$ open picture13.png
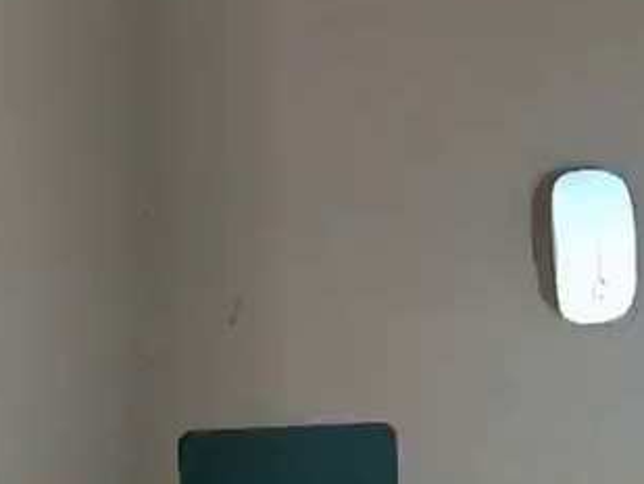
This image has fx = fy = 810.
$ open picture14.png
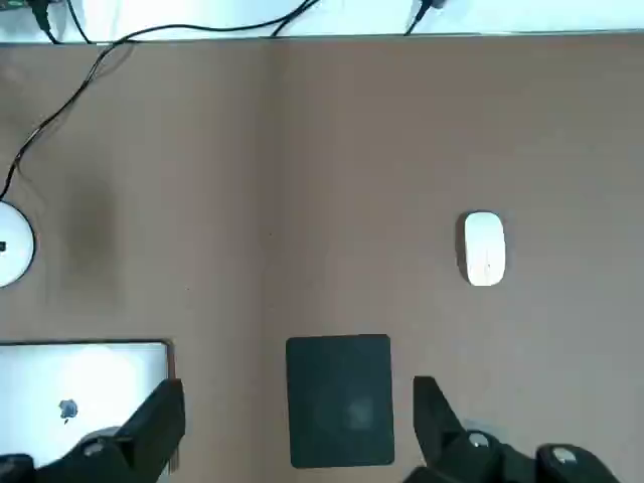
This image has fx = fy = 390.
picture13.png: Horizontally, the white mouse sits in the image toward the right.
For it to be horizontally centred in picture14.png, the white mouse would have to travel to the left.
